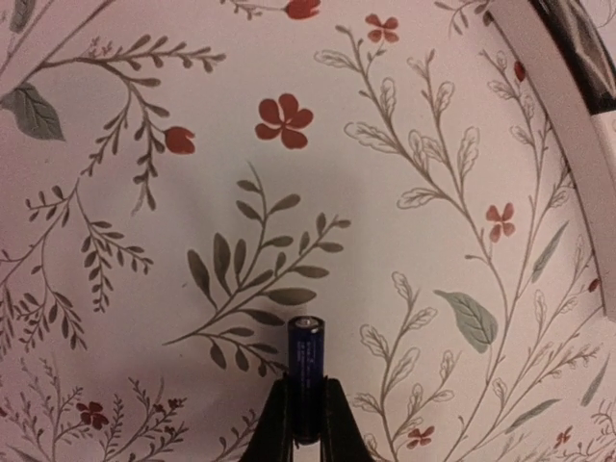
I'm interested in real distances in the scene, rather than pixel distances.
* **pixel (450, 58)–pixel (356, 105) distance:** 4.0 cm.
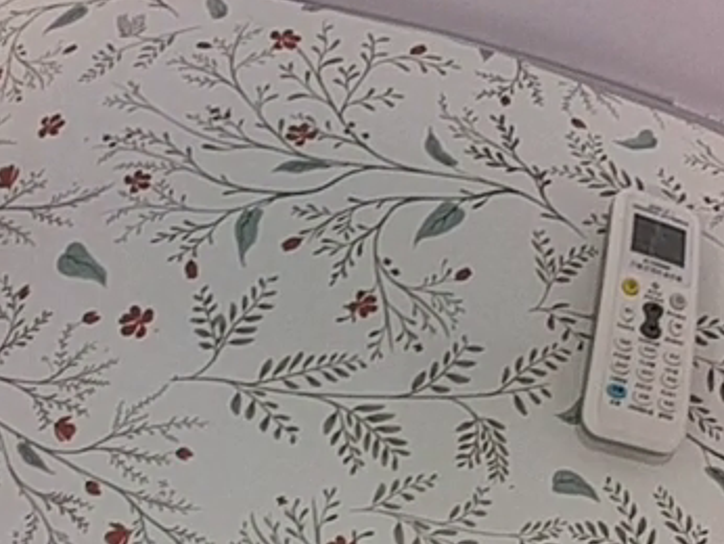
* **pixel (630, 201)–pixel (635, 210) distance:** 0.5 cm.
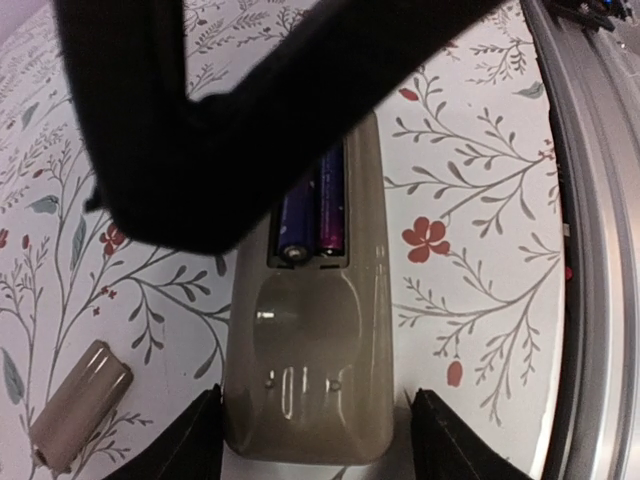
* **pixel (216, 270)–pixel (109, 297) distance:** 4.9 cm.
